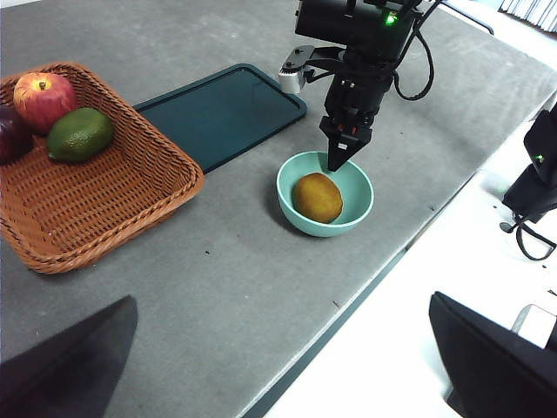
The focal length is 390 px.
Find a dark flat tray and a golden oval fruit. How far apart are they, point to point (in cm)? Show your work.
Dark flat tray: at (218, 112), depth ≈ 61.6 cm
Golden oval fruit: at (317, 196), depth ≈ 48.3 cm
Offset in the image plane ≈ 19.7 cm
Depth offset = 61.6 - 48.3 = 13.3 cm
Distance = sqrt(offset in the image plane^2 + depth offset^2) = sqrt(19.7^2 + 13.3^2) = 23.8 cm
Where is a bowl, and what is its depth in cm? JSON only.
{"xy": [357, 209], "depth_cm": 49.2}
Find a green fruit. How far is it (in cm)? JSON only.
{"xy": [79, 135], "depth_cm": 46.4}
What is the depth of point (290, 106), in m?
0.65
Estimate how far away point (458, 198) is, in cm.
58.3
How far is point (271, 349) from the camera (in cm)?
40.0
